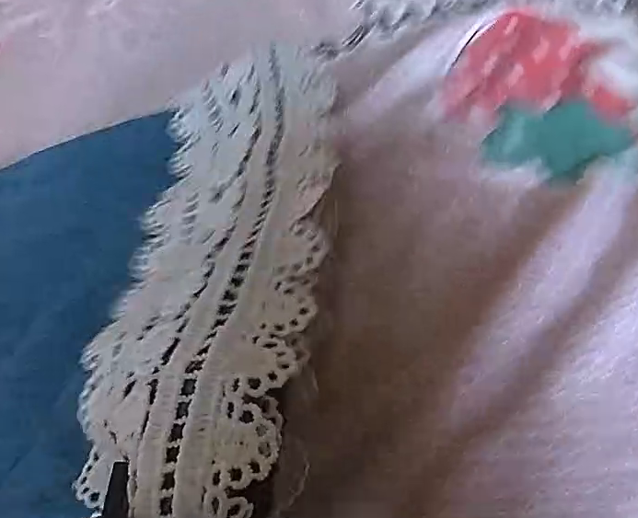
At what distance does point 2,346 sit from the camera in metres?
0.187

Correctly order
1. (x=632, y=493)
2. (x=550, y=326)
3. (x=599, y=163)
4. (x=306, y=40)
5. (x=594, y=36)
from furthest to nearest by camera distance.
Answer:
1. (x=306, y=40)
2. (x=594, y=36)
3. (x=599, y=163)
4. (x=550, y=326)
5. (x=632, y=493)

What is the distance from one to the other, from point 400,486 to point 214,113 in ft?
0.530

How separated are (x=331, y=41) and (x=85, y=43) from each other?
0.689 ft

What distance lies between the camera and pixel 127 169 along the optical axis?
23.1cm

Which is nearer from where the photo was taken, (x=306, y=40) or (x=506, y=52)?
(x=506, y=52)

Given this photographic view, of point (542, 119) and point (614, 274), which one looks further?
point (542, 119)

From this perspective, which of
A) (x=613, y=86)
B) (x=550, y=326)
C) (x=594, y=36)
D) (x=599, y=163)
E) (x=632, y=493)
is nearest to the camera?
(x=632, y=493)

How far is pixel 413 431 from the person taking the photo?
0.136 m

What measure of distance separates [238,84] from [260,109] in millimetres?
25

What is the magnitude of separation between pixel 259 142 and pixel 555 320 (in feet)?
0.390

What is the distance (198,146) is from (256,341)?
0.109 metres

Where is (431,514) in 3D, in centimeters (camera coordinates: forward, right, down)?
(12.5, 3.0, 6.0)

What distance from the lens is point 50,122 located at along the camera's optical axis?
313 millimetres

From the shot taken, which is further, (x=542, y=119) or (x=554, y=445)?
(x=542, y=119)

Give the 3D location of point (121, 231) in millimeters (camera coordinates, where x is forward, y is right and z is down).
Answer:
(207, -75, -12)

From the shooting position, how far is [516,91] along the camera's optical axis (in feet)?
0.639

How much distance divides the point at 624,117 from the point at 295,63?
0.131 meters

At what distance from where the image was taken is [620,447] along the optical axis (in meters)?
0.121

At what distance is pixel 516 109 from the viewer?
18.9 cm

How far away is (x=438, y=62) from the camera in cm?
21.7

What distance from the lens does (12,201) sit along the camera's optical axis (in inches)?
9.86

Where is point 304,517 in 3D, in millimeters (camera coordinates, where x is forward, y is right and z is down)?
(131, -2, 64)
